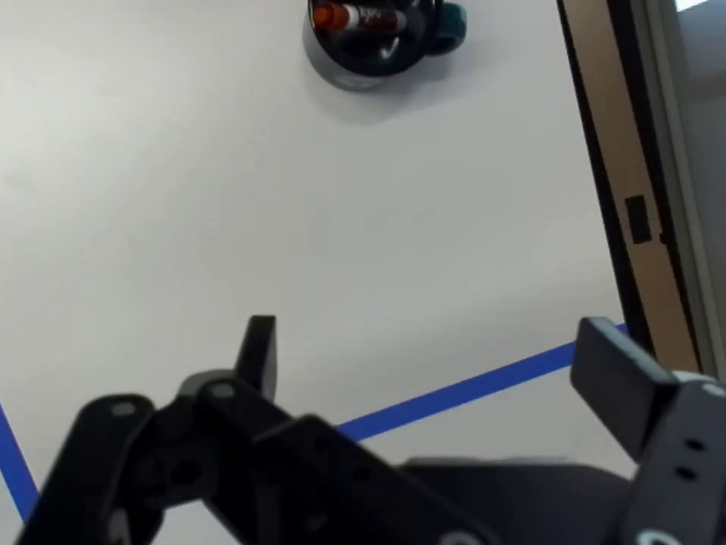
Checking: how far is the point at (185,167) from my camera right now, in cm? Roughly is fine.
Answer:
49 centimeters.
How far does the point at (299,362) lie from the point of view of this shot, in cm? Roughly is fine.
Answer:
54 centimeters or so.
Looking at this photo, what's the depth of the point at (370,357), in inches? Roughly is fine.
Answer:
Around 22 inches.
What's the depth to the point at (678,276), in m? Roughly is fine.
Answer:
It's 1.51 meters away.
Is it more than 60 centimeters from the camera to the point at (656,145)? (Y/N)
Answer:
Y
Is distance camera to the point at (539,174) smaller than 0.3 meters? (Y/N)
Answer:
N
